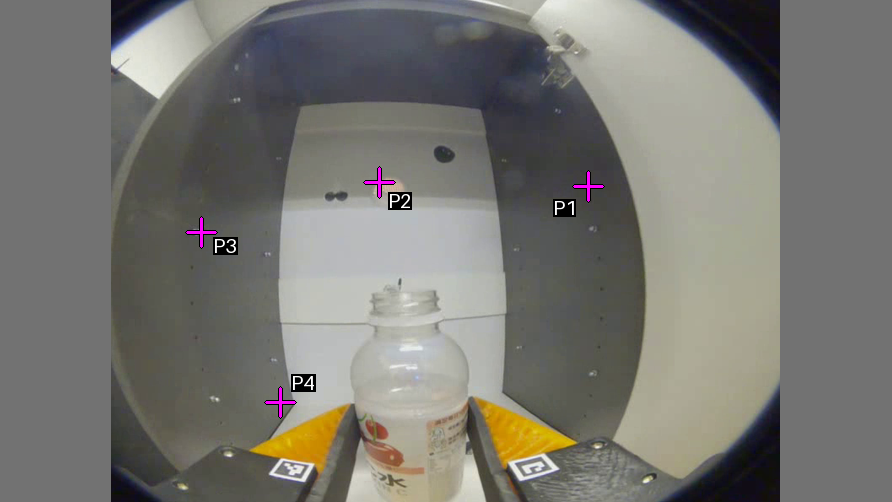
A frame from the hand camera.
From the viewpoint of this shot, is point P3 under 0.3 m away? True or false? true
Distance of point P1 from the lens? 0.245 m
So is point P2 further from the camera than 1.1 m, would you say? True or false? false
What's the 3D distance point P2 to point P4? 0.430 m
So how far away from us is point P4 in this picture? 0.279 m
